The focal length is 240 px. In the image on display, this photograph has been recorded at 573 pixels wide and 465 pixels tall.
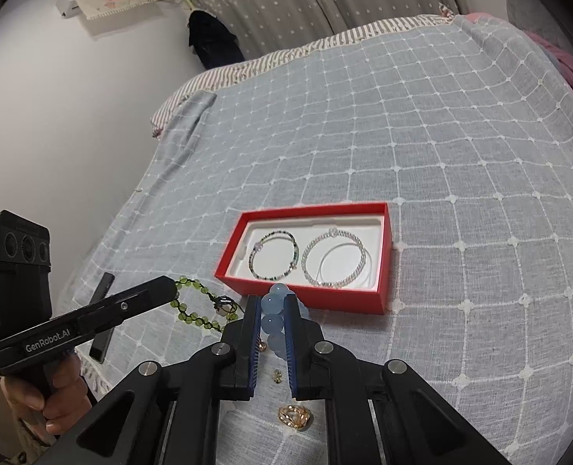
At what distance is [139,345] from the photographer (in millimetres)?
296

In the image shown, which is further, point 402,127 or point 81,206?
point 81,206

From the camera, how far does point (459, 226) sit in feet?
0.70

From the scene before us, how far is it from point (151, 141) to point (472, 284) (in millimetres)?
1984

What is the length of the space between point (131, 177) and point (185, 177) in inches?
47.09

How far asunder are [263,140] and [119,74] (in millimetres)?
1720

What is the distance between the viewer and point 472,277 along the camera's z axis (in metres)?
0.18

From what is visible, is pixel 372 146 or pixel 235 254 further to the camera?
pixel 372 146

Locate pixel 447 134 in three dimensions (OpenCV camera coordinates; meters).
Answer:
(0.272, -0.166, 0.310)

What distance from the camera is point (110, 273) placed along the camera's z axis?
502mm

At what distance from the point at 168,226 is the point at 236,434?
0.45m

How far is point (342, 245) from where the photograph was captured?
0.742 feet

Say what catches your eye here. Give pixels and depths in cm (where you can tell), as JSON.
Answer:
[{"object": "dark beaded bracelet", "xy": [275, 258]}, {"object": "red box", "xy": [308, 299]}, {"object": "checked grey bedspread", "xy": [435, 173], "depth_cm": 27.4}, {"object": "pale blue bead bracelet", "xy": [272, 312]}, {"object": "gold ring", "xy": [295, 417]}, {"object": "green bead bracelet", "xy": [195, 304]}]

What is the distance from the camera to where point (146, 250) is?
476 mm

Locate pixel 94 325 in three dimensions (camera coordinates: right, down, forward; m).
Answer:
(-0.101, 0.048, 0.088)

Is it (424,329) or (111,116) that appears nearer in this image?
(424,329)

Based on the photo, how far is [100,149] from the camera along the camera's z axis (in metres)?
1.22

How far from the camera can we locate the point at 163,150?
837 millimetres
